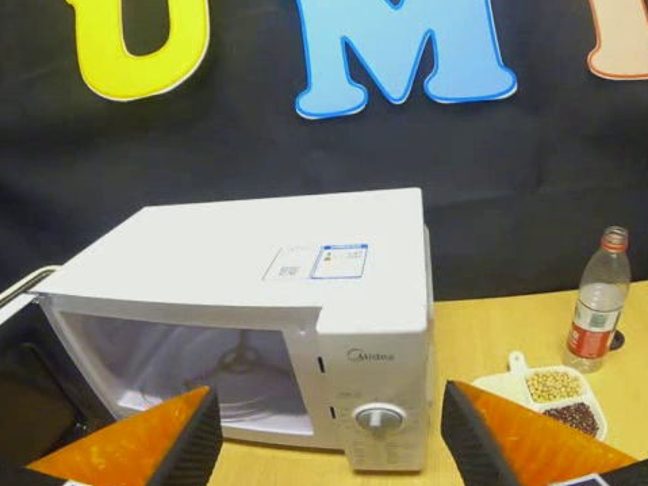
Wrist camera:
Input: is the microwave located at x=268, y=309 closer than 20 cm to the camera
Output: Nope
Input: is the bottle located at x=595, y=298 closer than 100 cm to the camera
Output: Yep
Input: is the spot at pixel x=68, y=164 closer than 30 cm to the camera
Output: Nope
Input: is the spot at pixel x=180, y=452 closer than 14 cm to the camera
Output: Yep
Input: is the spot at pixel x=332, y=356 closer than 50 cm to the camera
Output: Yep
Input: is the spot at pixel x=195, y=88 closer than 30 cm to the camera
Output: Nope
